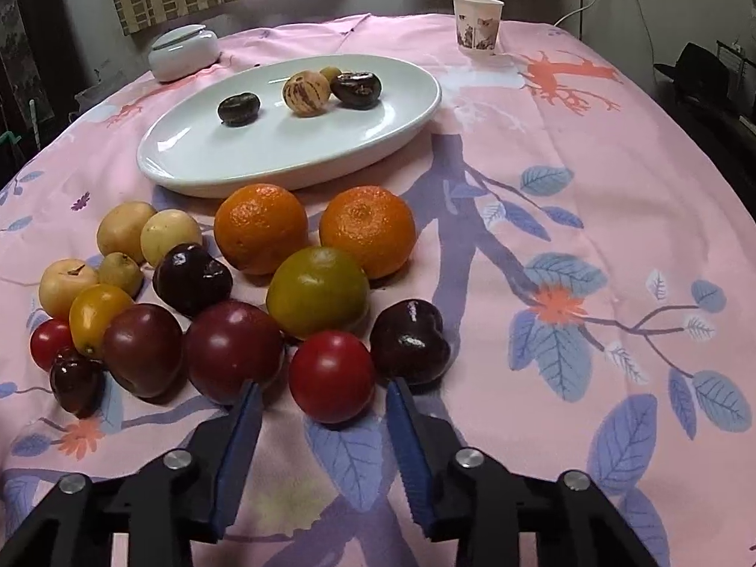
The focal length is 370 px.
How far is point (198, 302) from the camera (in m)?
0.145
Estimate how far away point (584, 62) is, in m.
0.330
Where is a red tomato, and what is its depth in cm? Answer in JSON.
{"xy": [330, 375], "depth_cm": 12.0}
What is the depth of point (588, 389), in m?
0.114
